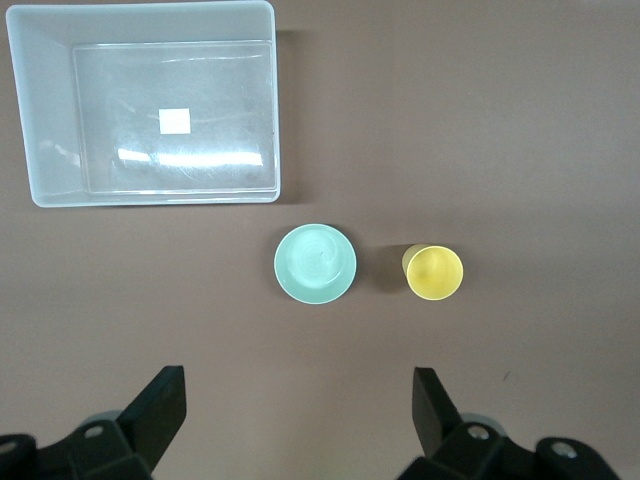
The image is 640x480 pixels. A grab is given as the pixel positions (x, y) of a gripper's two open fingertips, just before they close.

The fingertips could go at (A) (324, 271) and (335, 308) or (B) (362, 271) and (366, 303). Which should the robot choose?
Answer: A

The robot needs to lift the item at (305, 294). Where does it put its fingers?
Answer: [[338, 263], [361, 264]]

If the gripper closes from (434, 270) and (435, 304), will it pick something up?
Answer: Yes

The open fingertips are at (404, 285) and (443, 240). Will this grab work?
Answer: Yes

